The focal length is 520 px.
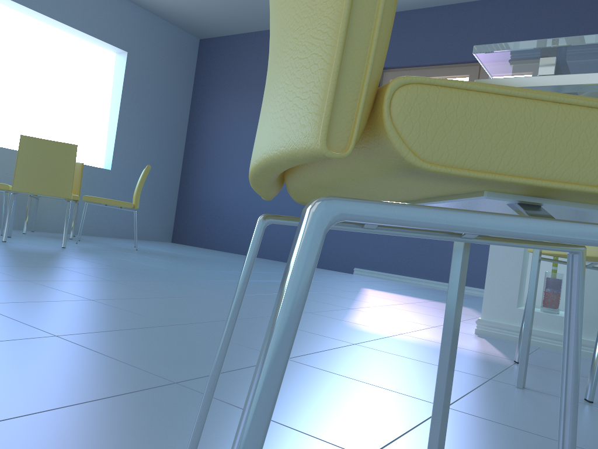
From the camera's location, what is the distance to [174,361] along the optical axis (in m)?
1.08

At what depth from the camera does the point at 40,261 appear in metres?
2.53

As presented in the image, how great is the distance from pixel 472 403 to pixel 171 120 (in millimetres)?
5577

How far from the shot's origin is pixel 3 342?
3.46 ft

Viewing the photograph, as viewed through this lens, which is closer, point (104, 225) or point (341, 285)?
point (341, 285)

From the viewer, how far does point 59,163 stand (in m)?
3.45

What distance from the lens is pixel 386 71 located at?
16.2ft

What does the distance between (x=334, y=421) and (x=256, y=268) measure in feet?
10.3

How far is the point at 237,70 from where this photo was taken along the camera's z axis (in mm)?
5924

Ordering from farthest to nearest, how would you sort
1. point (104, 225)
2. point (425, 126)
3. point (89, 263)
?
1. point (104, 225)
2. point (89, 263)
3. point (425, 126)

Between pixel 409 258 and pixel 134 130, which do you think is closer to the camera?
pixel 409 258

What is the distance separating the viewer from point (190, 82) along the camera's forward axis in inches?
247

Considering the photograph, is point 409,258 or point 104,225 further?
point 104,225

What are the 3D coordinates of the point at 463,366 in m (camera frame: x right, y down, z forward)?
(0.45, 0.39, 1.43)

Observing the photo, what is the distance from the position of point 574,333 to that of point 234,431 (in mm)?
477

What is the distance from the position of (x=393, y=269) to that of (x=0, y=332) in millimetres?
3834

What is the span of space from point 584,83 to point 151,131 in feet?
18.5

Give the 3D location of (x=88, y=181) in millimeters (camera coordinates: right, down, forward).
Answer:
(-2143, -437, 5271)

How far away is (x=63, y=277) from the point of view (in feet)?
6.82

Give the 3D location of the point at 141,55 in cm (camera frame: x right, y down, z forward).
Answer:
(-172, -184, 564)

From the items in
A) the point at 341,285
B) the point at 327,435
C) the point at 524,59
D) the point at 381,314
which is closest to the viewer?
the point at 524,59

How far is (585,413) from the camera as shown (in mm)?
1110

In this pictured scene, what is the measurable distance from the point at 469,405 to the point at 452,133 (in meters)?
0.97
